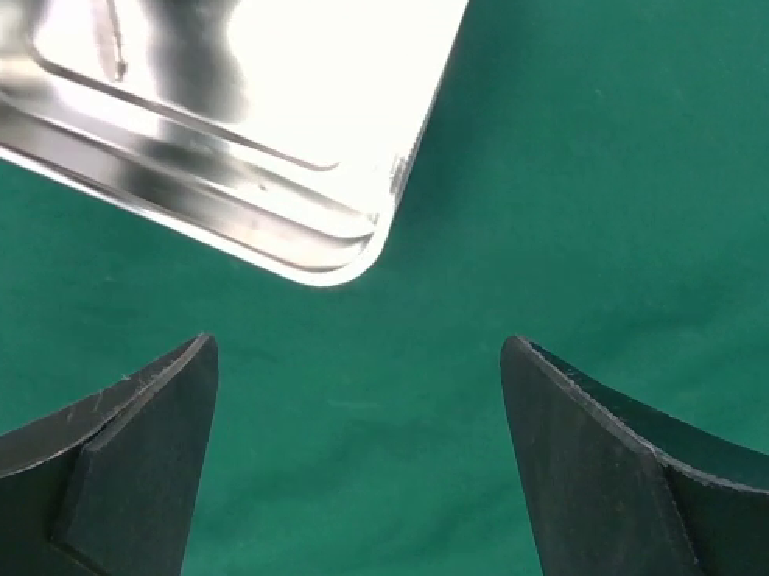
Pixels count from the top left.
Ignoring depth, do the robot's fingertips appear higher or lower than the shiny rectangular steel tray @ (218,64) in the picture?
Lower.

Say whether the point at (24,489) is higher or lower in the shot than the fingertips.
Lower.

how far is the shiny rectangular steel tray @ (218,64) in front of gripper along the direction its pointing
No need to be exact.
17 centimeters.

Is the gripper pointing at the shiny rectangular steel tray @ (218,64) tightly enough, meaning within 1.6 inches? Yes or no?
No.

